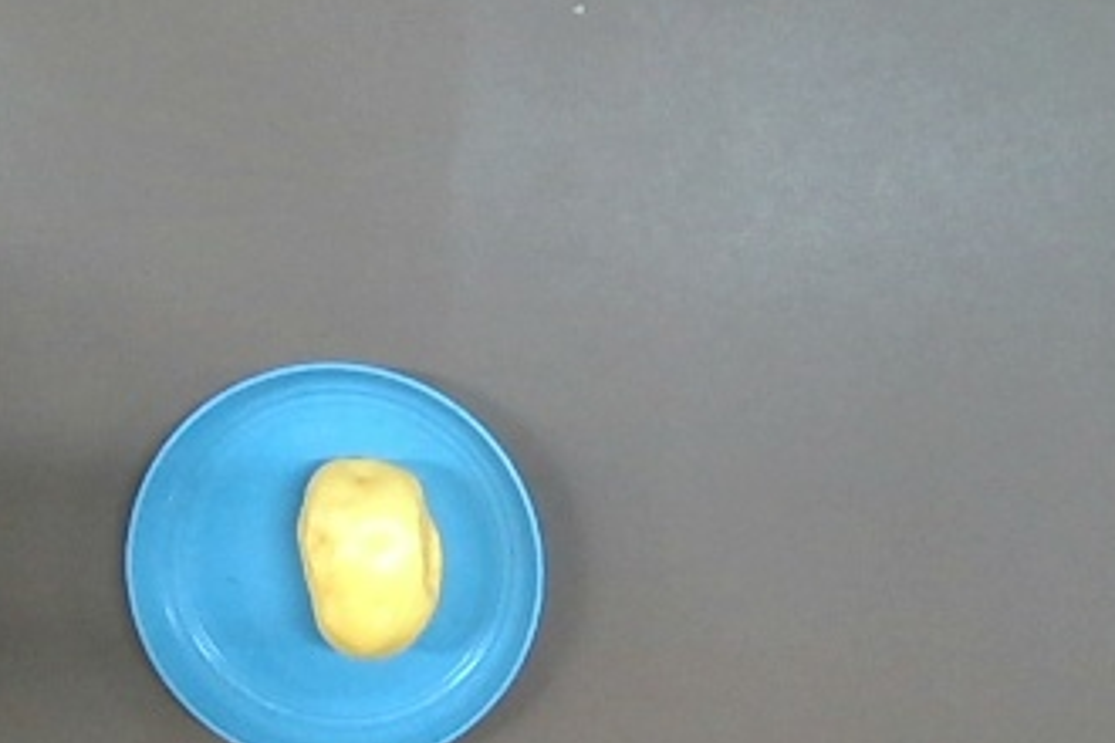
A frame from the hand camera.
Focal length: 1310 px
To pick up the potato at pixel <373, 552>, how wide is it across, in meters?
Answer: 0.063 meters
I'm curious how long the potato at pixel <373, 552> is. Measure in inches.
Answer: 3.5 inches
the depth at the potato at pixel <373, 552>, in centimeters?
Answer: 58.8 centimeters
